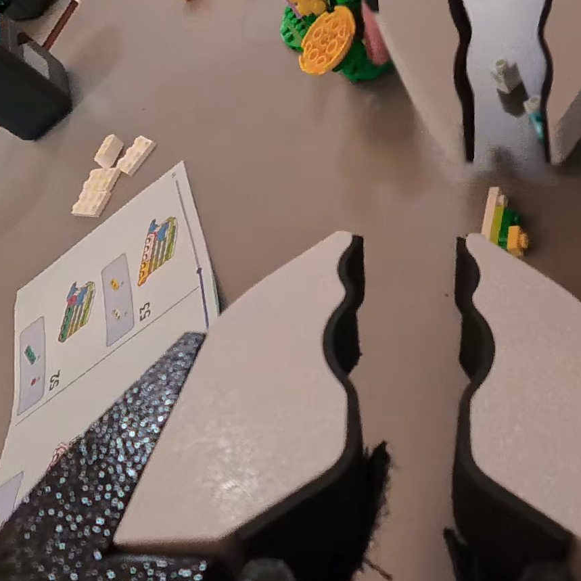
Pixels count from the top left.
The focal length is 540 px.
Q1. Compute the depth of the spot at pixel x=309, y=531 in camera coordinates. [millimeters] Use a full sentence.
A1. In this image, the depth of the spot at pixel x=309, y=531 is roughly 71 mm.

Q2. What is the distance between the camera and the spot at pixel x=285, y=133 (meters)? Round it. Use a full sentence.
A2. The distance from the camera to the spot at pixel x=285, y=133 is 0.28 m.

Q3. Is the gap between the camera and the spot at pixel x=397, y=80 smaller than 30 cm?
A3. yes

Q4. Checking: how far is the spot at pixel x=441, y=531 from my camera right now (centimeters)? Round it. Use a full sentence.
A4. The spot at pixel x=441, y=531 lies at roughly 15 cm from the camera.

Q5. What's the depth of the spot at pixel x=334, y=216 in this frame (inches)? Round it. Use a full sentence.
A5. The spot at pixel x=334, y=216 sits 9 in from the camera.

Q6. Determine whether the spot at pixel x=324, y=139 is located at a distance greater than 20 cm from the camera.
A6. yes

